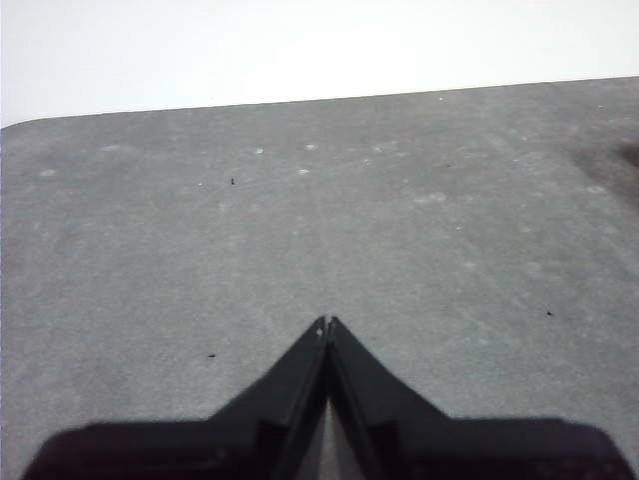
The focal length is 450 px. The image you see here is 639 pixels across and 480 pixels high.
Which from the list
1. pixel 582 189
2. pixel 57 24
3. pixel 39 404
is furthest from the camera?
pixel 57 24

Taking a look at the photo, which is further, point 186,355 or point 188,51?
point 188,51

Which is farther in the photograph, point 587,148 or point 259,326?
point 587,148

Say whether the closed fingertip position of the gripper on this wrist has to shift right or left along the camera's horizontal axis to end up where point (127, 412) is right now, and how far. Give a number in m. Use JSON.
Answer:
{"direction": "left", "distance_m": 0.105}

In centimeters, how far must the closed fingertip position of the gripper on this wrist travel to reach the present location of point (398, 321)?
16.9

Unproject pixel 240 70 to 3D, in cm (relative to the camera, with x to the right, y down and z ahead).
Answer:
(-12.6, -24.7, 66.1)

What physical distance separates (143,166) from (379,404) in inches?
19.21

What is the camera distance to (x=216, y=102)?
26.81 inches

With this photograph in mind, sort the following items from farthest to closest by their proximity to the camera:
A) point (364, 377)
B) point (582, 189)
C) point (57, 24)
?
point (57, 24)
point (582, 189)
point (364, 377)

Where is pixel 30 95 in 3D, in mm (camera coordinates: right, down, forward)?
(-416, -204, 638)

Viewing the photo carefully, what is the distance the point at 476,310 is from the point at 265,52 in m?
0.508

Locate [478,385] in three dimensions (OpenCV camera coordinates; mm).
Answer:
(83, 80, 250)

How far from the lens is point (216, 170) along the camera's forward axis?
495 mm

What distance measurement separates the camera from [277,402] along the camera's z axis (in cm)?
8.4

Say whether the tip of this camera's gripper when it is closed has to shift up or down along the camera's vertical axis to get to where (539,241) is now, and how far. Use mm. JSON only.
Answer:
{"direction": "up", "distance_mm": 26}

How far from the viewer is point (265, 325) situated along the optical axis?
11.50 inches

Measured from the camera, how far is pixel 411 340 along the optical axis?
28.0 cm

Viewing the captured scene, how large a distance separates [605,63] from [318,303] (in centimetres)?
71.0

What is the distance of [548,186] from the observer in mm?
444

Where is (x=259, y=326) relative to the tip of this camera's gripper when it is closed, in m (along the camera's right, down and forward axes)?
(-0.044, 0.028, 0.160)

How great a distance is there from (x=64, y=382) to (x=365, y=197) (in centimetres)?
28.5

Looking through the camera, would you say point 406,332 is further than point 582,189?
No

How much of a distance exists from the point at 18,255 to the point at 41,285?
5.6 cm

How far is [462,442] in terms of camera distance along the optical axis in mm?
54

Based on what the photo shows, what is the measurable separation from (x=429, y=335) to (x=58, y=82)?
2.057 feet

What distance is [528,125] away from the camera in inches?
22.91

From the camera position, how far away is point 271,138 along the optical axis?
1.868ft
